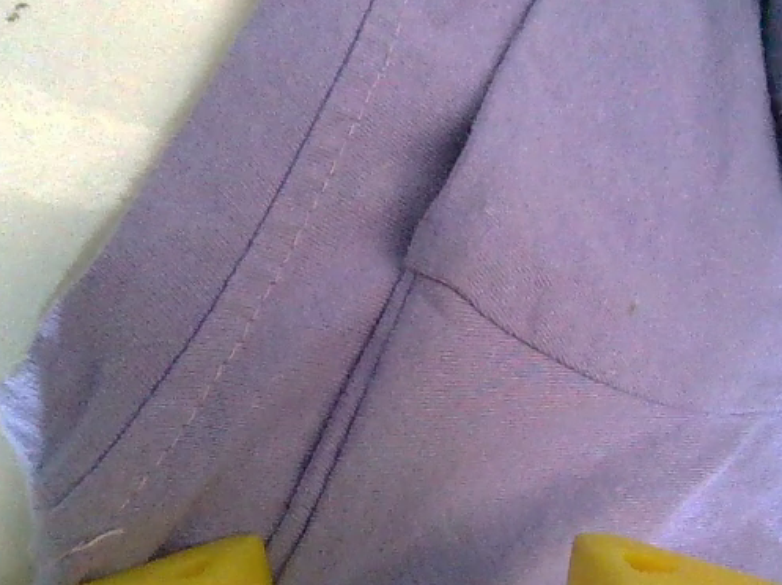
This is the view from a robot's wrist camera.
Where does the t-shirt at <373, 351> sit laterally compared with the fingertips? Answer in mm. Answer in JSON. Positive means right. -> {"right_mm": -7}
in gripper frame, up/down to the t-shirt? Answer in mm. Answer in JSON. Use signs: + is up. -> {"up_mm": 27}
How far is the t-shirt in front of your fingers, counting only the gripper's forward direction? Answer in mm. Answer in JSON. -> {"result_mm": 18}
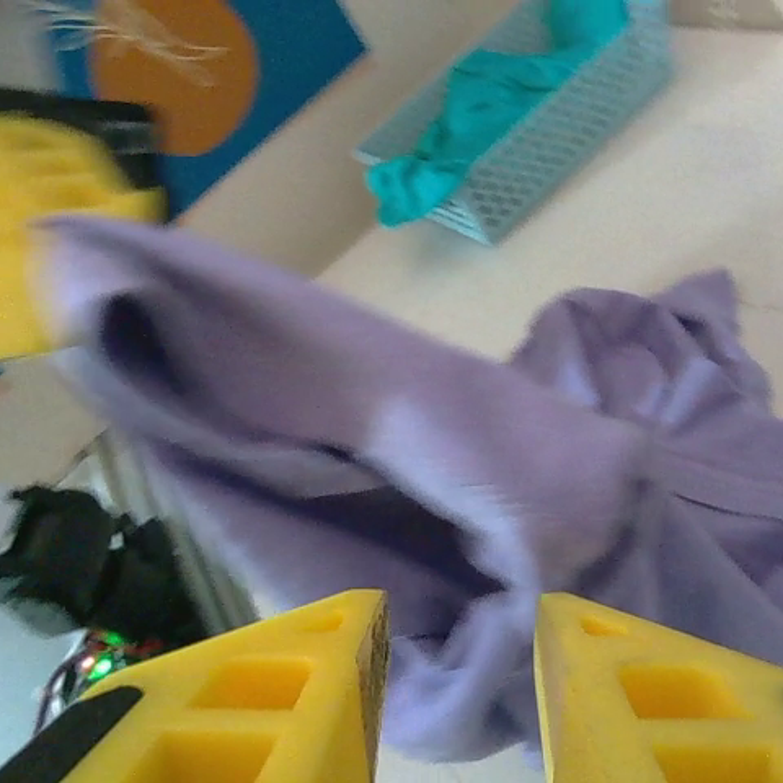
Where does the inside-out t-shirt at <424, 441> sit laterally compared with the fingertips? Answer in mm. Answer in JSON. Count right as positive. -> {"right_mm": -6}
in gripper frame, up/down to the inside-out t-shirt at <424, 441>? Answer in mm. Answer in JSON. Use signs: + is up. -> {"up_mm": 16}
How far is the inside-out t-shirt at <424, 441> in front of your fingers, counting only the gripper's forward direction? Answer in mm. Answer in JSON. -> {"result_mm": 24}
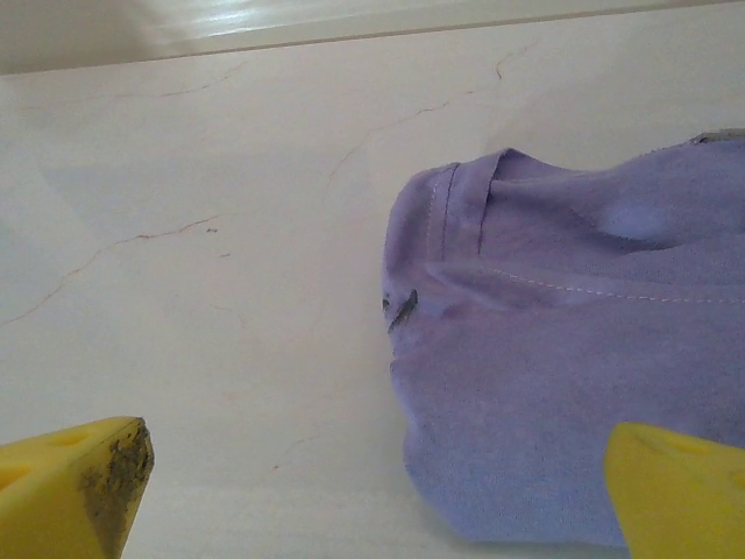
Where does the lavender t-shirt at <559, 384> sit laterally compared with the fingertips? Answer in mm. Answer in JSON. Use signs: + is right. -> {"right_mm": 50}
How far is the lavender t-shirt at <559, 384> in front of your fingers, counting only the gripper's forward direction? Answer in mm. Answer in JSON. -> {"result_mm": 29}
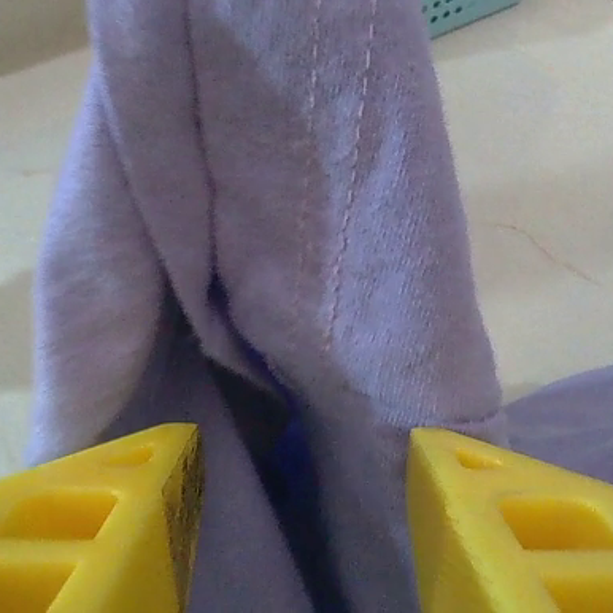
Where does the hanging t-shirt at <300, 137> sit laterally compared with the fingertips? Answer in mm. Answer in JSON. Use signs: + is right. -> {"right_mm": -1}
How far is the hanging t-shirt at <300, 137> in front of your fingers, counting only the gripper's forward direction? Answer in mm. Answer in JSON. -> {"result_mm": 12}
